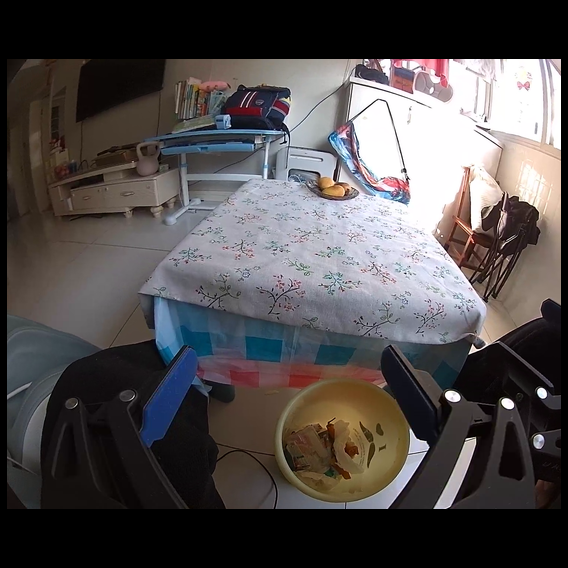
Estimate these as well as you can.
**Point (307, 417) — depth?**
The depth is 43.3 cm.

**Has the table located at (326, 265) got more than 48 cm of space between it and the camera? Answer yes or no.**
no

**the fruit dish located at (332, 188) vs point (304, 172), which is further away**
Probably point (304, 172).

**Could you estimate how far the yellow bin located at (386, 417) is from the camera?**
It's roughly 33.2 cm from the lens.

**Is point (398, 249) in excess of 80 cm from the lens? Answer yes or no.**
no

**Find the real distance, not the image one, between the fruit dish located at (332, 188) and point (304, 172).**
About 85.0 cm.

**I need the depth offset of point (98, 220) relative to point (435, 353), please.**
The gap is 106.6 cm.

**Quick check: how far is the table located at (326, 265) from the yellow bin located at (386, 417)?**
Looks like 29.5 cm.

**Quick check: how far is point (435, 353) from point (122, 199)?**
The distance is about 189.7 cm.

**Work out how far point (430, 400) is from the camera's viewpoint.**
The camera is 6.0 cm from point (430, 400).

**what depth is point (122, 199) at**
Maybe 129.3 cm.

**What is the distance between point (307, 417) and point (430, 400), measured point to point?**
Estimated: 44.9 cm.

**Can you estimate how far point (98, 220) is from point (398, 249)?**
Around 204.8 cm.

